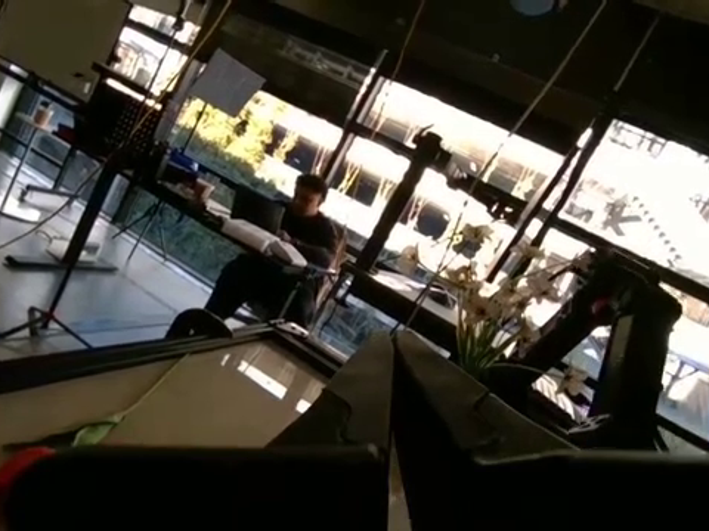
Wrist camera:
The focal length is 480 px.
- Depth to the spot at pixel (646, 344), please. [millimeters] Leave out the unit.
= 457
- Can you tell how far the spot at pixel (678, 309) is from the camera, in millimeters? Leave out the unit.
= 481
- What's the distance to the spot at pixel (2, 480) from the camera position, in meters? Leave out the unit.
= 0.292
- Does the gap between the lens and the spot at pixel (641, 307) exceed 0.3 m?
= Yes
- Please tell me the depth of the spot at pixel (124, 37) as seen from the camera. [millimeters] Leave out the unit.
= 2543
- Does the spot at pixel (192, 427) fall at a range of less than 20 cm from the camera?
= No
